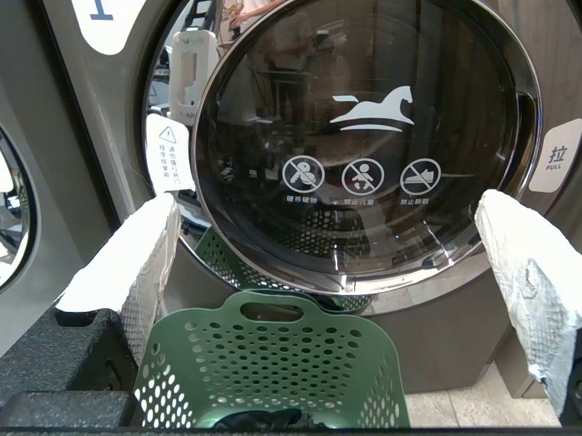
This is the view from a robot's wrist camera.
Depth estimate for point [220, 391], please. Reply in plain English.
The depth of point [220, 391] is 75.8 centimeters.
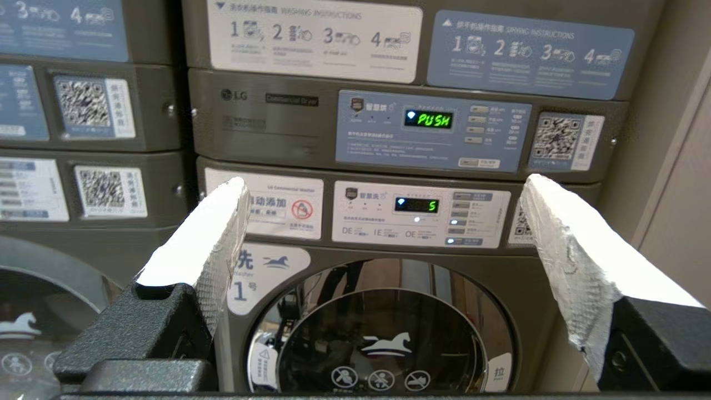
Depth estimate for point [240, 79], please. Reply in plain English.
The depth of point [240, 79] is 51.1 centimeters.
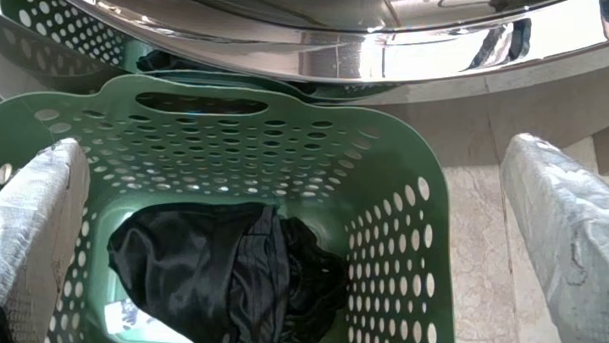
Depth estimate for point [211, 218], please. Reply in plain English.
The depth of point [211, 218] is 62.8 centimeters.
